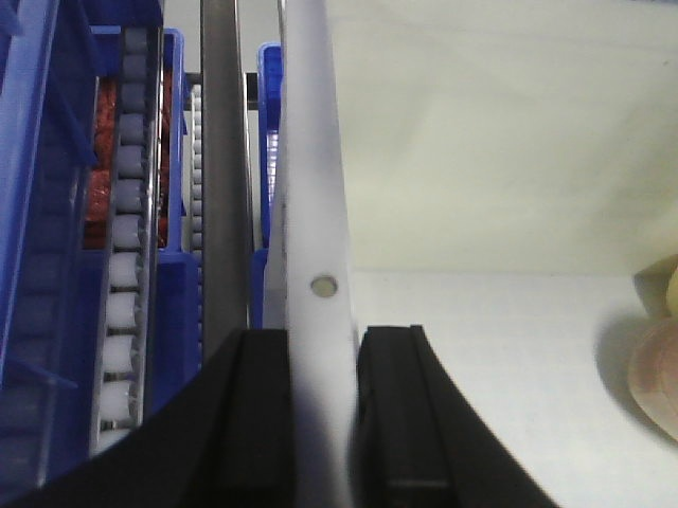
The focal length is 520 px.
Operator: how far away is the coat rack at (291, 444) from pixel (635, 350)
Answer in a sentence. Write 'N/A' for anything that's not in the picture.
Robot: N/A
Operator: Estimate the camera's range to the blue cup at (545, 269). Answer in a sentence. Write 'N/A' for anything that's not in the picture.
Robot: N/A
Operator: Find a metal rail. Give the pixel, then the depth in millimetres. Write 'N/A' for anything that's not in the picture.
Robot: (225, 180), 460 mm
